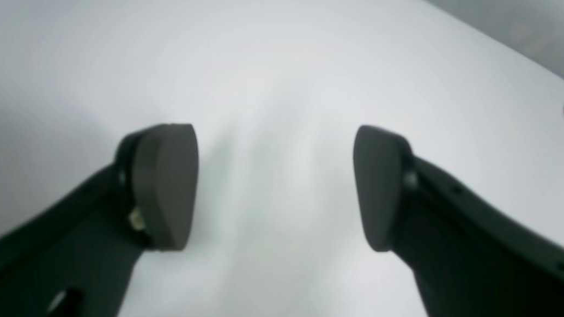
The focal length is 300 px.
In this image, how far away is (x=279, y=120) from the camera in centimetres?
29.0

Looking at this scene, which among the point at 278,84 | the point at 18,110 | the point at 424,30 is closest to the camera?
the point at 18,110

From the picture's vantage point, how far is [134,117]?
24.6 cm

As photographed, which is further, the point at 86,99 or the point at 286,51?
the point at 286,51

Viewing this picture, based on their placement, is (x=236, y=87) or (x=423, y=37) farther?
(x=423, y=37)

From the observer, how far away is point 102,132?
23.2 cm

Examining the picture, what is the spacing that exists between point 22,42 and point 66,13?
0.05m

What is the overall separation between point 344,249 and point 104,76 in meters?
0.26

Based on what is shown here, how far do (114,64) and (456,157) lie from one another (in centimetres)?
36.0

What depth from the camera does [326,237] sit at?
256 mm

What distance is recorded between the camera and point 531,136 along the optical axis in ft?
1.27

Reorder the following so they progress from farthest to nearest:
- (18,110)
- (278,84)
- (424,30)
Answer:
(424,30)
(278,84)
(18,110)

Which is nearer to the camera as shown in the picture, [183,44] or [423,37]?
[183,44]

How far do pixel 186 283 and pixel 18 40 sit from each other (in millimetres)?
248

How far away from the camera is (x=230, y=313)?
0.21m

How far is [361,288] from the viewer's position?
24.6 cm

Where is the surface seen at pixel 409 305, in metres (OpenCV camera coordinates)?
(0.107, 0.124, 0.251)

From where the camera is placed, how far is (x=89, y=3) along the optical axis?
0.28m

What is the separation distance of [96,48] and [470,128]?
0.41m

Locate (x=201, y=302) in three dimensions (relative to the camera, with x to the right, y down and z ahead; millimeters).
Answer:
(-58, 103, 211)

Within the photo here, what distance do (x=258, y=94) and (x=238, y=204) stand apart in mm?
113

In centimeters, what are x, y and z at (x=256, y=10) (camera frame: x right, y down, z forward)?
(-2.9, -17.0, 34.4)

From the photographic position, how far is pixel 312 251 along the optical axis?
9.76 inches
